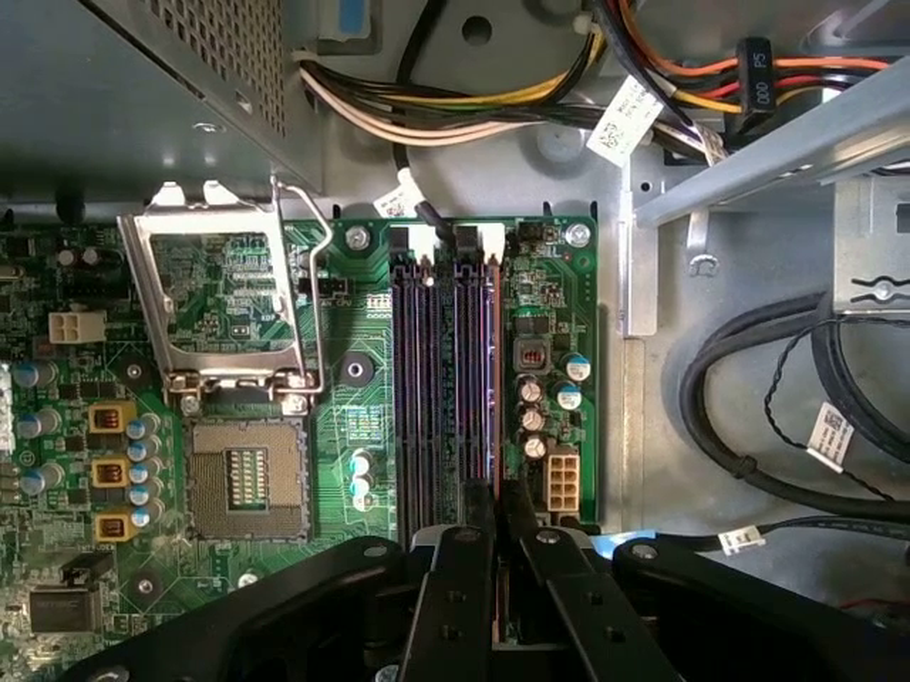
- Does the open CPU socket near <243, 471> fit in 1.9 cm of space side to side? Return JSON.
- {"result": false}
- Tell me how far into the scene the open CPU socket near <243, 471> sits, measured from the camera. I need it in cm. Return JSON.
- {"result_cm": 18.8}
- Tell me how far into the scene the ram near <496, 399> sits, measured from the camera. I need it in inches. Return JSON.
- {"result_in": 6.7}
